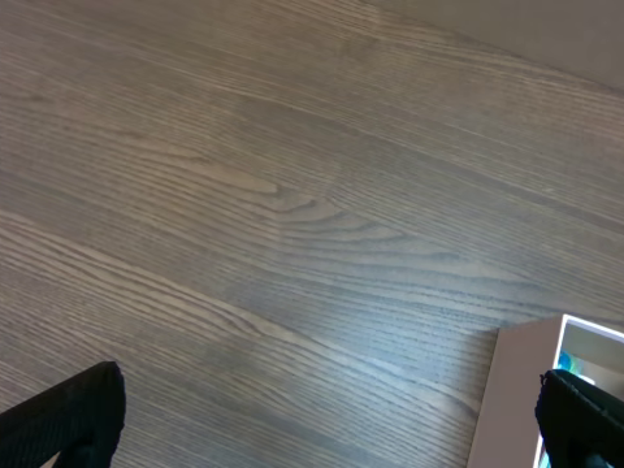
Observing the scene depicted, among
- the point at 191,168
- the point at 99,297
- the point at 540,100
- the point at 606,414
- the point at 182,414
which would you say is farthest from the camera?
the point at 540,100

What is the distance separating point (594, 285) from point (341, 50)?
0.358 m

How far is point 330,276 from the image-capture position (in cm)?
38.9

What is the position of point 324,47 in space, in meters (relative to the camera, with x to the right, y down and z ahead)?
(0.014, -0.208, 0.470)

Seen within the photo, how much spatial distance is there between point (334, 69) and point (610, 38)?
27.9cm

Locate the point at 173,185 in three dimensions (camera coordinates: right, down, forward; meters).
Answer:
(-0.133, -0.047, 0.416)

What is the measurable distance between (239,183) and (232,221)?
0.039 meters

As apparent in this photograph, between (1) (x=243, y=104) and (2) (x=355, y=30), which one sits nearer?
(1) (x=243, y=104)

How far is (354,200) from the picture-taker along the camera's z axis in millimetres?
413

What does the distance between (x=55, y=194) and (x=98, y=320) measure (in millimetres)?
132

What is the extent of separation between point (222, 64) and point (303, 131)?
12.0 centimetres

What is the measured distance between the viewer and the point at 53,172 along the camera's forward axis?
419mm

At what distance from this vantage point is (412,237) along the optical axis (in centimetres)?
40.2

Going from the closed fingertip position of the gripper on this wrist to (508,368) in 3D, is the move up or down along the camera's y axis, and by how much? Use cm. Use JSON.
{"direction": "down", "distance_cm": 7.1}

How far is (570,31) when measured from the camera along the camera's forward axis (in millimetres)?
413

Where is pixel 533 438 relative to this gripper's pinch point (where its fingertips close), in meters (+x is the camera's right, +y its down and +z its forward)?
(0.132, 0.092, 0.155)

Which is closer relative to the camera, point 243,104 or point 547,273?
point 547,273

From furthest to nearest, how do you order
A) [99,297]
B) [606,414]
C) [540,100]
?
[540,100], [99,297], [606,414]

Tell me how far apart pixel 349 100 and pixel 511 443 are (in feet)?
1.135

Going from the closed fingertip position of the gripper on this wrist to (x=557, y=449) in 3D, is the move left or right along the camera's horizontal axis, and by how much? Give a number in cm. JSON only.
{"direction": "right", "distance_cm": 4.7}

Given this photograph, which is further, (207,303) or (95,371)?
(207,303)

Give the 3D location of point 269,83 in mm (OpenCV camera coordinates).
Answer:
(-45, -160, 454)

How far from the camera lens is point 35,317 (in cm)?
37.6

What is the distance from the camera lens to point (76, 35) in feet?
1.541

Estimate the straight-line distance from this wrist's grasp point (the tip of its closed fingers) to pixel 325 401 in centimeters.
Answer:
28.3

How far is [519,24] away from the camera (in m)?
0.429

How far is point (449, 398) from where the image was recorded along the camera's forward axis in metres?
0.357
